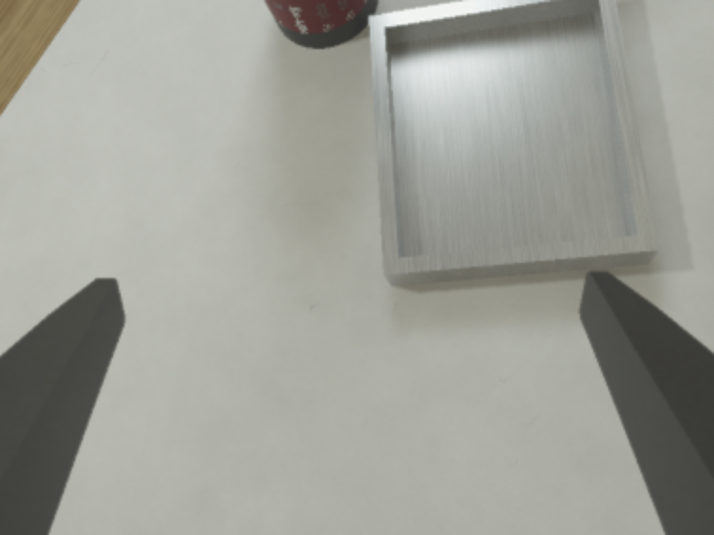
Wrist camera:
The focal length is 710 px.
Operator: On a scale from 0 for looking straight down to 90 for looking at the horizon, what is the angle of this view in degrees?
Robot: Roughly 18 degrees
